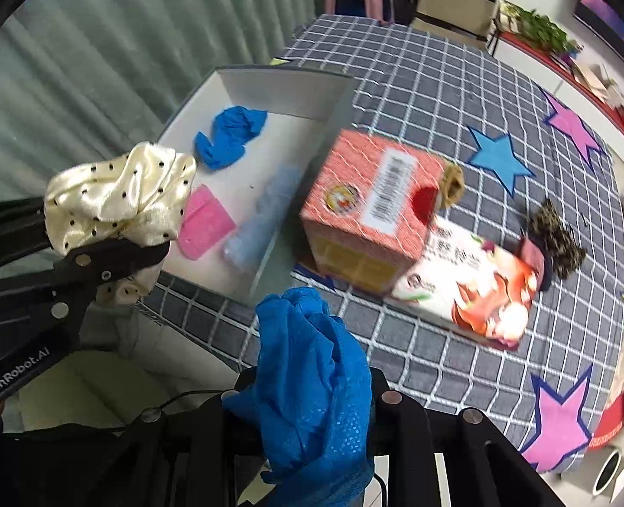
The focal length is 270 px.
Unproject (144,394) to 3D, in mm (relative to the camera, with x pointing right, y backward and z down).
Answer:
(-523, -617, 423)

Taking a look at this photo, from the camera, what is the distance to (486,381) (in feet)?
0.76

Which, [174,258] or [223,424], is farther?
[174,258]

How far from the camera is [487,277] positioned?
21.1 centimetres

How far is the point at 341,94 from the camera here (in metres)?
0.29

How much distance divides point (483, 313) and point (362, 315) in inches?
5.01

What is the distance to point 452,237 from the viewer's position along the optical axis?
0.744 ft

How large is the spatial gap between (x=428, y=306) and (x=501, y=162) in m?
0.28

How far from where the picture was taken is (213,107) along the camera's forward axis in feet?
1.10

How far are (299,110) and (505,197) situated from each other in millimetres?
317

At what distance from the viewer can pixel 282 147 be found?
34.9 cm

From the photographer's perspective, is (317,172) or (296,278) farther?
(296,278)

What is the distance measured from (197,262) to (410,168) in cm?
26.0

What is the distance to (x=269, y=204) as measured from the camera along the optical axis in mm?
275

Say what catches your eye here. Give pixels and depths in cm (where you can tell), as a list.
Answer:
- barcode (377,211): 15.2 cm
- crumpled blue cloth (314,372): 6.9 cm
- printed tissue pack (479,285): 21.0 cm
- white box (283,86): 31.1 cm
- dark patterned scrunchie (555,237)

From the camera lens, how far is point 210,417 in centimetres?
6.5

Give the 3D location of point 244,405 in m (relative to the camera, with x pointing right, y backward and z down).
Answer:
(-0.021, -0.072, 0.047)

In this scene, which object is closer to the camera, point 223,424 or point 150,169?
point 223,424
